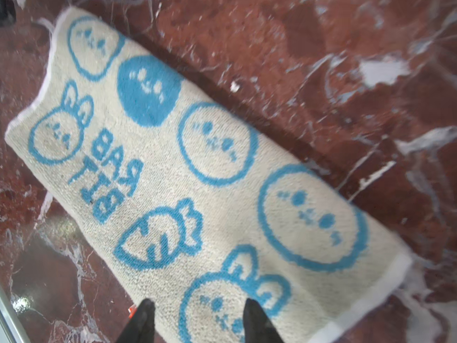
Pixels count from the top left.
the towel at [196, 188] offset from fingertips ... right by 0.2 cm; up by 1.3 cm; forward by 6.7 cm
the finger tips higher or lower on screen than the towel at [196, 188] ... lower
